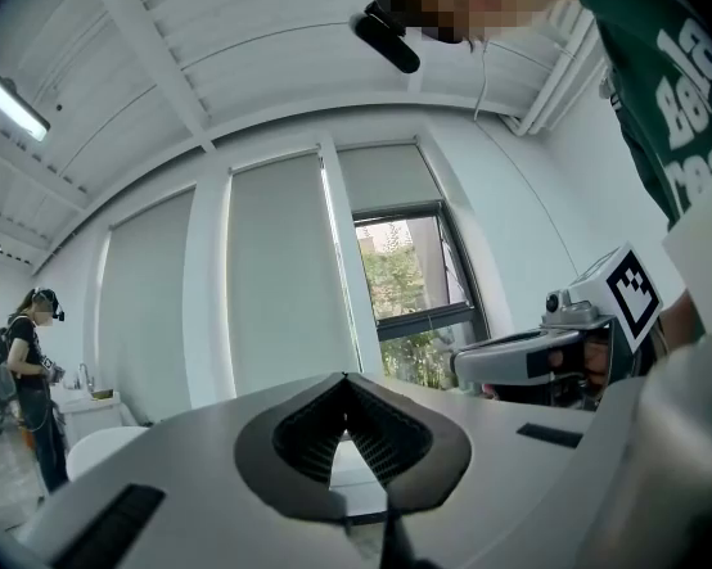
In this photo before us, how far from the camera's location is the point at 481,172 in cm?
113.1

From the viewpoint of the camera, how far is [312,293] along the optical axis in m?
1.089

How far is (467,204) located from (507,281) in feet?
1.727

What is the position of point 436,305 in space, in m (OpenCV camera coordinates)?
(0.541, 0.139, 1.261)

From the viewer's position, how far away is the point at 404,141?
137.5 centimetres

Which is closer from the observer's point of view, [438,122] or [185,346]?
[185,346]

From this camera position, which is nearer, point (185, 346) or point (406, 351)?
point (185, 346)

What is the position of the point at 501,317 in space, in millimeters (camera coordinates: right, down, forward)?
(837, 193, 973)

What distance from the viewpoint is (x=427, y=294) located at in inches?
50.14

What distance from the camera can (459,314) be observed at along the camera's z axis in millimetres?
1168

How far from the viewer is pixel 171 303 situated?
1044 millimetres

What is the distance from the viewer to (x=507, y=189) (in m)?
1.112

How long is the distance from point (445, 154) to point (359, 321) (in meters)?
1.275

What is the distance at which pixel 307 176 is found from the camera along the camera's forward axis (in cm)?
126.7

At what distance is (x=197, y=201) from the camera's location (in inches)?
41.32

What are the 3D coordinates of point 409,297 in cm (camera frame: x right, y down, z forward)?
(35.2, 8.5, 126.3)

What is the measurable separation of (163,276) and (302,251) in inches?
45.03

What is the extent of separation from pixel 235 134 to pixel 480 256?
2051 mm

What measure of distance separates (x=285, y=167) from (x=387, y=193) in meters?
0.797

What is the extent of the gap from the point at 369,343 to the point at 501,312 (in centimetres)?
78.3
